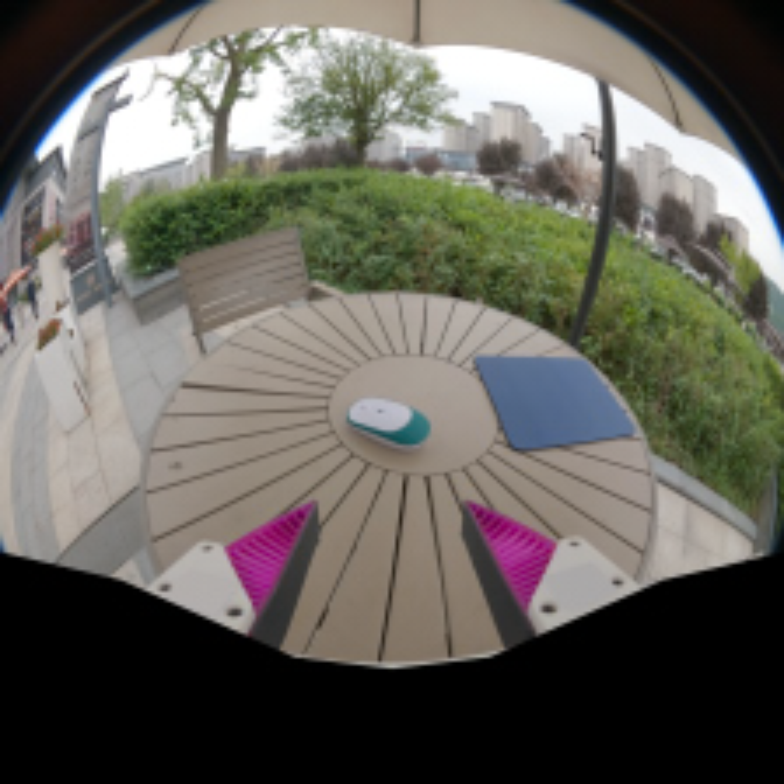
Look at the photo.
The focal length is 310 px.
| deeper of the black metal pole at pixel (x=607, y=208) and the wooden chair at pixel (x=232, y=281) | The wooden chair. |
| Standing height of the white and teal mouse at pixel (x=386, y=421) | 2.8 centimeters. |
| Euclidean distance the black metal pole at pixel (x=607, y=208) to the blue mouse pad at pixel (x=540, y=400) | 70.1 centimeters. |
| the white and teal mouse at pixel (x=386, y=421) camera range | 35.6 centimeters. |
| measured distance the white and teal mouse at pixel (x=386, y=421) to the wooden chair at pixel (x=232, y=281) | 87.0 centimeters. |
